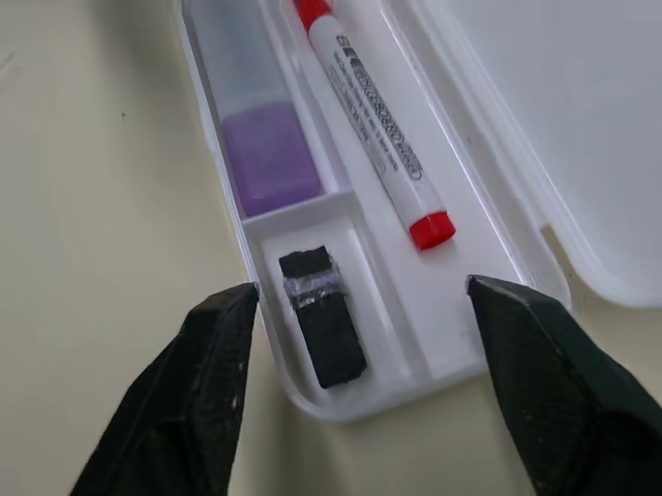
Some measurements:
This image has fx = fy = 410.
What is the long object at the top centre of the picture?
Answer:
It is a marker pen.
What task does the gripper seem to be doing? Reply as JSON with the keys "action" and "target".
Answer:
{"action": "picking up or placing an item", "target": "open compartment case"}
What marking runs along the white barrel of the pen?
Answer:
Dark printed lettering
Before the grasp: does the thing located at 272,154 fit within a 5 cm grip aperture?
Answer:
Yes
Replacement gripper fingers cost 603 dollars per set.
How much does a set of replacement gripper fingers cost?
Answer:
603 dollars
